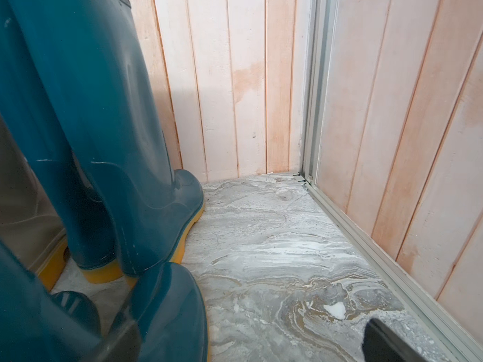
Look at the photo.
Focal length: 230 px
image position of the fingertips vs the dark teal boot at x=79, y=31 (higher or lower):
Lower.
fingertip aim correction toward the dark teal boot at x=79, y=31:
Left 11.3 cm, up 11.2 cm.
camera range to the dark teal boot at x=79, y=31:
15.0 cm.
